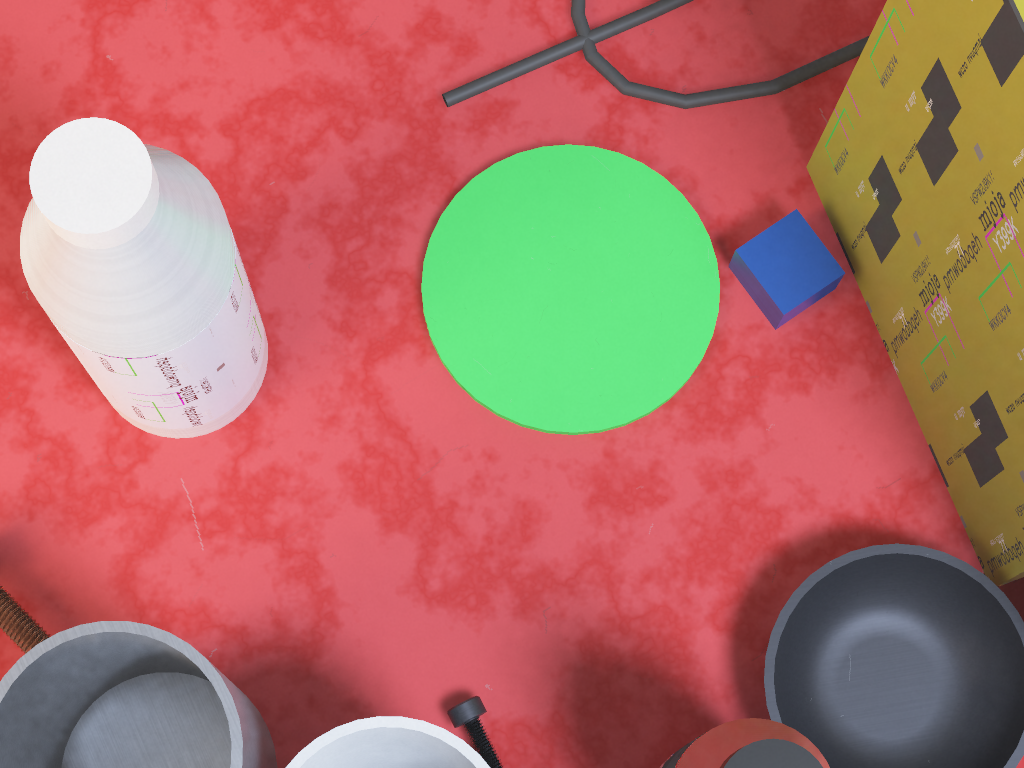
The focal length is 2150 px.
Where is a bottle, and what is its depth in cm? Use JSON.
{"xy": [142, 278], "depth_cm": 55.6}
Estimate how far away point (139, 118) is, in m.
0.72
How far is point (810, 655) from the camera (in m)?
0.68
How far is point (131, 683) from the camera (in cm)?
67.5
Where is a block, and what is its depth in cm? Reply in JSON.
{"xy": [786, 269], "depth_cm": 69.6}
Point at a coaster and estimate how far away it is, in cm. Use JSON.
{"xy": [570, 289], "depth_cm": 70.8}
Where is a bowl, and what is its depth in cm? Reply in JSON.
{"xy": [900, 663], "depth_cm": 68.3}
